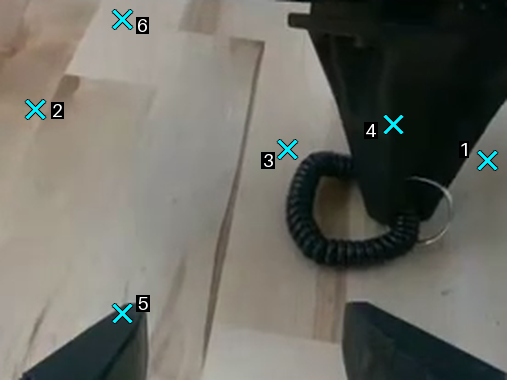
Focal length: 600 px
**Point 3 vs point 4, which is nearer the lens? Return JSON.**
{"answer": "point 4"}

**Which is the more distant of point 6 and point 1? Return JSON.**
{"answer": "point 6"}

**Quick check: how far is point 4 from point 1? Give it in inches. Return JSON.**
{"answer_in": 3.2}

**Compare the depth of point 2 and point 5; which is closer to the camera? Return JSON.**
{"answer": "point 5"}

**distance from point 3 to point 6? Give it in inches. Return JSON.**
{"answer_in": 4.6}

